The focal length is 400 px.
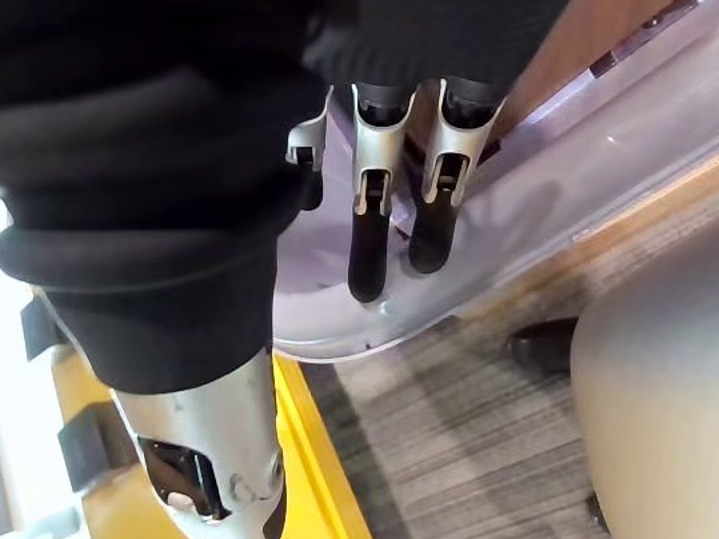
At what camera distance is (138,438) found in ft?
0.201

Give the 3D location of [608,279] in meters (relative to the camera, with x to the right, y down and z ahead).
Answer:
(0.321, 0.014, 0.558)

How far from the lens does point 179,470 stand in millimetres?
63

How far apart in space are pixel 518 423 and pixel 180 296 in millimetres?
617

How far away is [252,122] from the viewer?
0.154ft

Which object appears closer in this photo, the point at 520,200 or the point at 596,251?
the point at 520,200

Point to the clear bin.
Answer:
(599,178)

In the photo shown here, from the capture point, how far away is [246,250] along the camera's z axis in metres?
0.052

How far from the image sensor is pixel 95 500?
1.983ft

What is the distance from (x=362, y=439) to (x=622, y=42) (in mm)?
638

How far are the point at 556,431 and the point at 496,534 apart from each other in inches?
6.67

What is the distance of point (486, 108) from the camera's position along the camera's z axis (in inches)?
3.99

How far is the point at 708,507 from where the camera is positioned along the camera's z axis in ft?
0.345

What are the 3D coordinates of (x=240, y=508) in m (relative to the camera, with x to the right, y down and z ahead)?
(-0.021, 0.043, 0.069)

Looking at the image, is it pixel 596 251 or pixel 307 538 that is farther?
pixel 596 251

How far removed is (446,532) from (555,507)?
158mm

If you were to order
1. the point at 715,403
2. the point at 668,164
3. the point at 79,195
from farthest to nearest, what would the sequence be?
the point at 668,164 > the point at 715,403 > the point at 79,195

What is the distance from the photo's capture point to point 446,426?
0.614 meters
